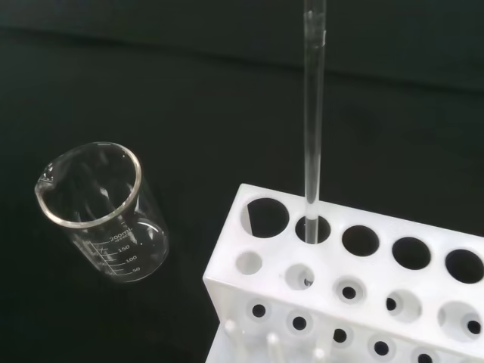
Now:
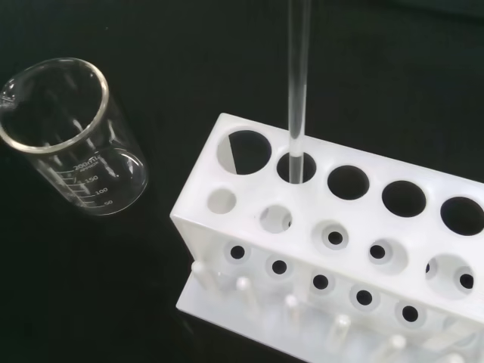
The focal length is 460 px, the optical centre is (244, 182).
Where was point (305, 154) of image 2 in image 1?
[319, 217]
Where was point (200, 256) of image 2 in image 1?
[224, 316]
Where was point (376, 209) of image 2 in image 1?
[388, 263]
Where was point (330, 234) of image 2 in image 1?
[343, 290]
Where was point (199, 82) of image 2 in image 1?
[211, 153]
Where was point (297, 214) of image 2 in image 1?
[318, 271]
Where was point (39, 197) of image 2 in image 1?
[68, 268]
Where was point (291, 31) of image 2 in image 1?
[308, 118]
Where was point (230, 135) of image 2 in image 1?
[250, 203]
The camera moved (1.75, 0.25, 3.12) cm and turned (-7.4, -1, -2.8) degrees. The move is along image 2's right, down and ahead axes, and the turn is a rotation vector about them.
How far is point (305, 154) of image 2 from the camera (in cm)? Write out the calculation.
Match in image 1: (319, 217)
Lens distortion: small
With the camera's turn undone = (319, 217) rotated by (7.4, 1, 2.8) degrees = (327, 161)
Disparity in x = 327 - 305 = 22 px
Pixels from centre = 327 - 244 = 83 px
Depth = (focal length × move right - pixels from centre × move ahead) / disparity = (460 × 1.75 - 83 × 3.12) / 22 = (805 - 258.96) / 22 = 546.04 / 22 = 24.8 cm
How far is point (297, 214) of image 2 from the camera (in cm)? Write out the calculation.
Match in image 1: (318, 271)
Lens distortion: small
With the camera's turn undone = (318, 271) rotated by (7.4, 1, 2.8) degrees = (322, 214)
Disparity in x = 322 - 297 = 25 px
Pixels from centre = 322 - 244 = 78 px
Depth = (focal length × move right - pixels from centre × move ahead) / disparity = (460 × 1.75 - 78 × 3.12) / 25 = (805 - 243.36) / 25 = 561.64 / 25 = 22.5 cm
